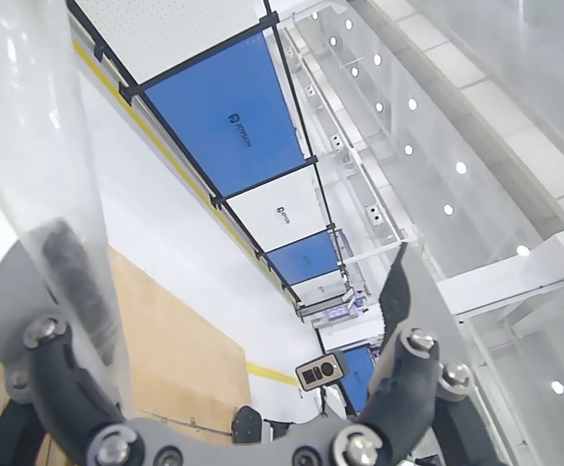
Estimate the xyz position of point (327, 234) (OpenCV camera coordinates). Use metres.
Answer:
(0.624, 0.016, 4.700)

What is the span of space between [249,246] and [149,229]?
2.598m

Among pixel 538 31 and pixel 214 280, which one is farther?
pixel 538 31

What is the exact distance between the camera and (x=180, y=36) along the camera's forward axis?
6.677ft

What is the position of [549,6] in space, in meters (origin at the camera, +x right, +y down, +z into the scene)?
(5.011, -4.237, 6.248)

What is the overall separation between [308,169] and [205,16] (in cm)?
183.5

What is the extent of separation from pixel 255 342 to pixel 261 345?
6.59 inches

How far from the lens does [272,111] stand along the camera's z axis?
276.4 cm

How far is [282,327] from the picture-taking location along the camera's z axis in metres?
4.667

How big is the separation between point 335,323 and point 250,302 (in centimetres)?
438.8

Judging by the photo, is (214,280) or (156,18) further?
(214,280)

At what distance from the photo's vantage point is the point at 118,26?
187.5cm

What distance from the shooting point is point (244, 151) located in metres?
3.055

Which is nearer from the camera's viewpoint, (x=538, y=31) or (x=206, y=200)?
(x=206, y=200)

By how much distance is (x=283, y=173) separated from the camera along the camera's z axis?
3455 millimetres

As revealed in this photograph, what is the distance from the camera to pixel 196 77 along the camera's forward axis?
2.315 meters

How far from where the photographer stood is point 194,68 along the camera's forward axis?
224.8 cm

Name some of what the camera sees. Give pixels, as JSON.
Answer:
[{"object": "box", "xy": [176, 322]}]
